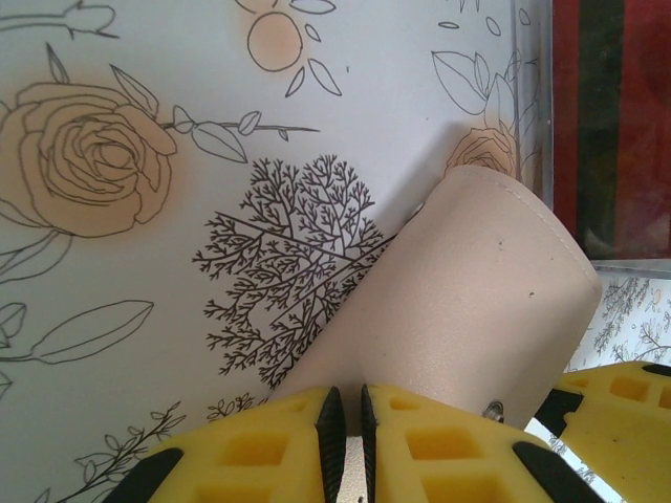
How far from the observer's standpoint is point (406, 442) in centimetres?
6.4

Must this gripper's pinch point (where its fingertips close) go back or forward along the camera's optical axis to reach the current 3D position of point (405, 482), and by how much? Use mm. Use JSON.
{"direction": "back", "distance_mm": 40}

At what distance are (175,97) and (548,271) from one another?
0.094 metres

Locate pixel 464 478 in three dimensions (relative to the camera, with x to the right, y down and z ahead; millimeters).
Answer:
(17, 31, 56)

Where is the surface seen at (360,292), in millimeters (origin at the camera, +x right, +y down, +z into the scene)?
(5, 10, 101)

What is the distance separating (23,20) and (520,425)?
5.45 inches

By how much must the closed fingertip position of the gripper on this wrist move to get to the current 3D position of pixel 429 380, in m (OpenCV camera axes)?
(0.019, -0.004, 0.002)

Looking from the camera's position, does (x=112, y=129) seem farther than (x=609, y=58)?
No

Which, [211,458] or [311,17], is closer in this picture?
[211,458]

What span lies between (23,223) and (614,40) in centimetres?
14.9

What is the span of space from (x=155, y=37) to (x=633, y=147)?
13.1 cm

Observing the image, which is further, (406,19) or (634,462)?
(634,462)

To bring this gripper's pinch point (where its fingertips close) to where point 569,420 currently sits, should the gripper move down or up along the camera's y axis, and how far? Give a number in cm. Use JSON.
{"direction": "down", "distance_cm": 2.4}

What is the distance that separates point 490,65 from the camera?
0.396ft

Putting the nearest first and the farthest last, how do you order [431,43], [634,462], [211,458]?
[211,458]
[431,43]
[634,462]

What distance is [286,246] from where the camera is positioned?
9.4cm

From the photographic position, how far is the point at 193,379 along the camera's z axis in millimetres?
87

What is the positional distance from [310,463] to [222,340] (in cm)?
3.6

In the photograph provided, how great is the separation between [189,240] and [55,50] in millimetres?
38

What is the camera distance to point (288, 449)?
0.207ft

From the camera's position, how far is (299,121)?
9.0 cm

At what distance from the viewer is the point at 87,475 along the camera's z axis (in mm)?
79

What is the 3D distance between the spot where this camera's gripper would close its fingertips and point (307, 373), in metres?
0.011

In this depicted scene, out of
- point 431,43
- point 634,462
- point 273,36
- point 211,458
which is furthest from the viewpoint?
point 634,462

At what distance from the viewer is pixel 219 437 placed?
0.221 ft

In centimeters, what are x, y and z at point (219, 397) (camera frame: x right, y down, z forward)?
(-2.7, 3.3, 9.1)

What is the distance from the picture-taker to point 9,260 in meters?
0.066
